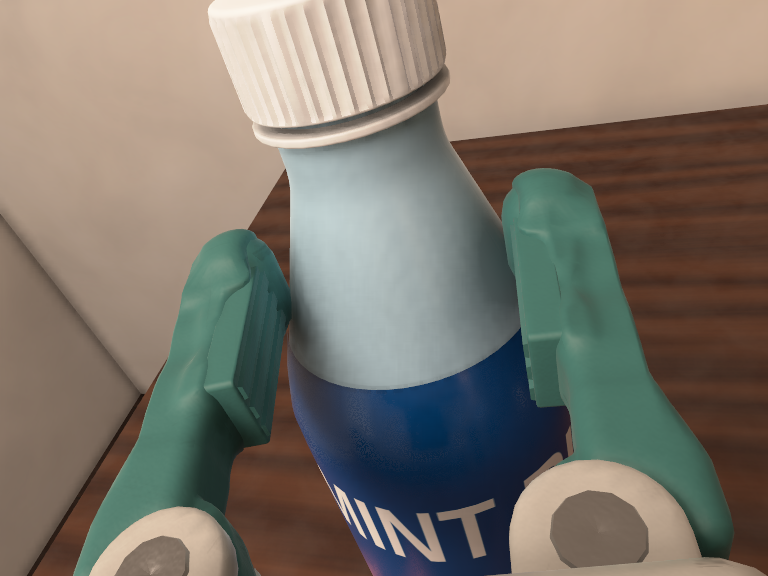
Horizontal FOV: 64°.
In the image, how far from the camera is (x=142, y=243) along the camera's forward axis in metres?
1.333

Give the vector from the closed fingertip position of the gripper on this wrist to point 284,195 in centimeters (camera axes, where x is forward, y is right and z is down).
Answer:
(76.7, -14.6, -12.7)

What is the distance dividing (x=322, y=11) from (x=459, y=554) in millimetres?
111

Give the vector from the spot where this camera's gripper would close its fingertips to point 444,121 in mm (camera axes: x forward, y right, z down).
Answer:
(857, 96, -259)

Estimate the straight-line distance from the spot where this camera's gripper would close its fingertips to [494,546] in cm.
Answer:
6.9

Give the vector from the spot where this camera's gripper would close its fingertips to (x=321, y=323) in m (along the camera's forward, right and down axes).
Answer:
(-0.007, -0.013, 0.014)

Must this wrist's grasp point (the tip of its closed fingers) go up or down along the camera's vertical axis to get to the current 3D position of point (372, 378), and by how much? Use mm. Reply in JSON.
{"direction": "down", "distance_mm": 24}

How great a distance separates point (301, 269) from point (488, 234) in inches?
1.41

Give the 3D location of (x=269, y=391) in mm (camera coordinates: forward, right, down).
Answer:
(106, -20, 18)

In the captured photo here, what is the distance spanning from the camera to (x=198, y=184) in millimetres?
1183

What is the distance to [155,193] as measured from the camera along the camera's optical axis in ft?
4.016

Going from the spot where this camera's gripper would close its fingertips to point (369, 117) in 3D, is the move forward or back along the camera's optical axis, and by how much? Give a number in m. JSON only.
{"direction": "back", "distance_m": 0.028}

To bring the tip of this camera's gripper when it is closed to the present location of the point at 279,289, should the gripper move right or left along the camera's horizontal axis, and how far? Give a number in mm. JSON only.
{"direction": "left", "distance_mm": 22}

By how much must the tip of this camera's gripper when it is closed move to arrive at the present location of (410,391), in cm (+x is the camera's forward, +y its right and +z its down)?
(-1.1, 0.3, 2.7)

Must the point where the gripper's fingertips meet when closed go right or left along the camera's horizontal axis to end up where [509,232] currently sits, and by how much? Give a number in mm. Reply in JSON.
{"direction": "right", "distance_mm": 21}

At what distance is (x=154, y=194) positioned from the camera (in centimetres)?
122.6

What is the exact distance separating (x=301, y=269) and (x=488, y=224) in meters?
0.036

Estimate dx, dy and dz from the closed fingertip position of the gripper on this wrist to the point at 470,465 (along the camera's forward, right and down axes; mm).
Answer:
(-5, 15, 42)

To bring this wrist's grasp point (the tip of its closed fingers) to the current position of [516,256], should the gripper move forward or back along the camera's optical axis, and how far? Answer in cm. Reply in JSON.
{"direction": "back", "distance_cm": 2.1}

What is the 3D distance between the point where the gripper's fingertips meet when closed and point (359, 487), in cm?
5.0
